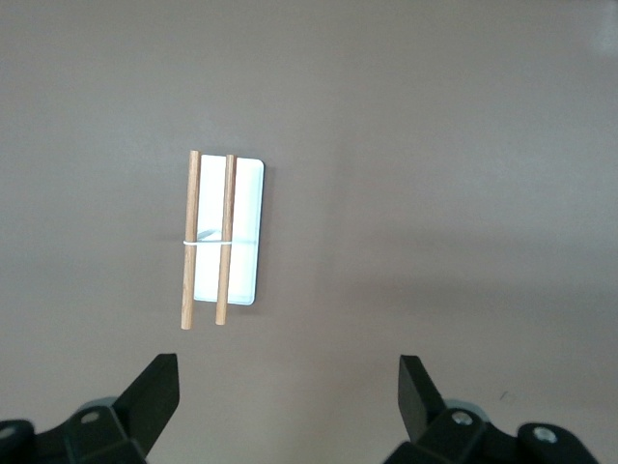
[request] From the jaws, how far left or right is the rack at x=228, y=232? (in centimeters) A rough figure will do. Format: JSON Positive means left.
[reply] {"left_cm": 11}
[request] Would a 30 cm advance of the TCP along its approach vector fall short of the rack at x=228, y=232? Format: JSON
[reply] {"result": true}
